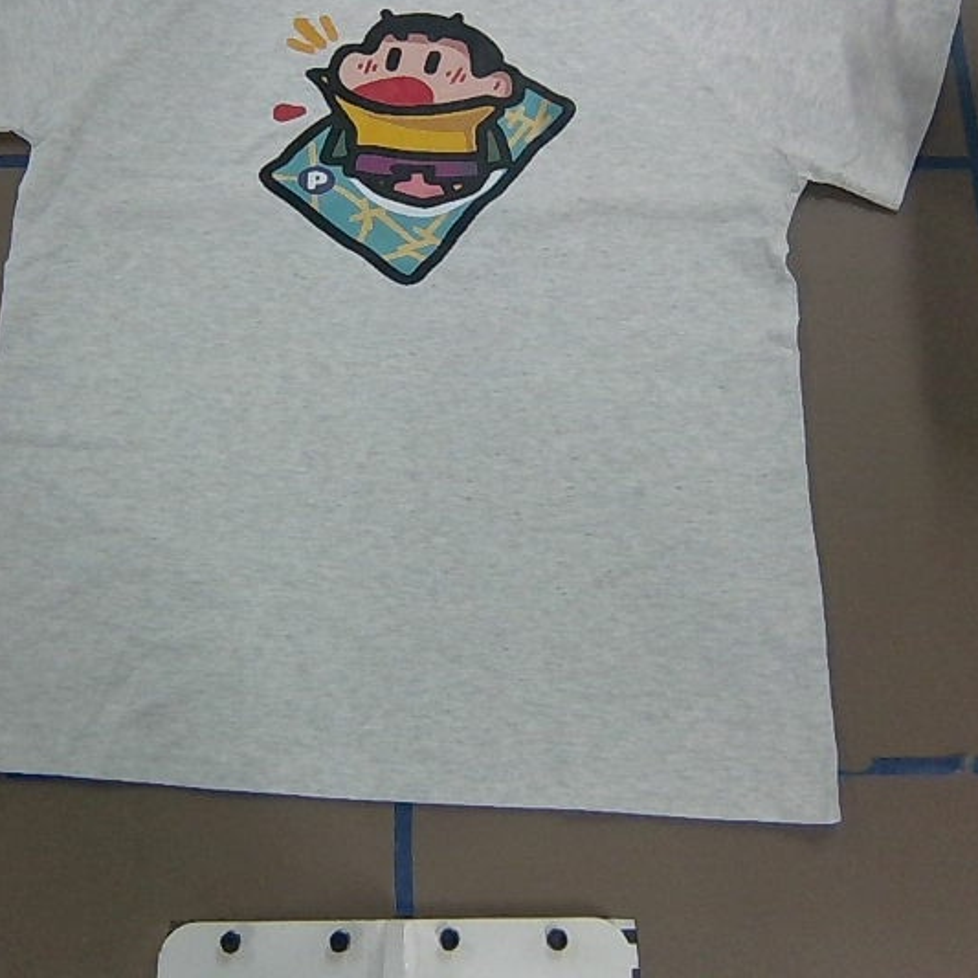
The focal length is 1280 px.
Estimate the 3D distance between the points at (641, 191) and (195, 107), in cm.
31.8
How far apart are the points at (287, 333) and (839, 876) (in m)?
0.47
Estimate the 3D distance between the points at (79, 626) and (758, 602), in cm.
41.7
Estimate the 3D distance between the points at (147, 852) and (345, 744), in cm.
12.7
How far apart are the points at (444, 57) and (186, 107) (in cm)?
18.8
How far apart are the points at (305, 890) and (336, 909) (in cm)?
2.1
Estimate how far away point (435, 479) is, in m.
0.82
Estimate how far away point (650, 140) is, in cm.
90.4
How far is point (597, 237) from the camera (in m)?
0.88
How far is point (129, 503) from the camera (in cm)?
80.9
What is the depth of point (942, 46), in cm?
93.2
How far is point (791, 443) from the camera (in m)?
0.82
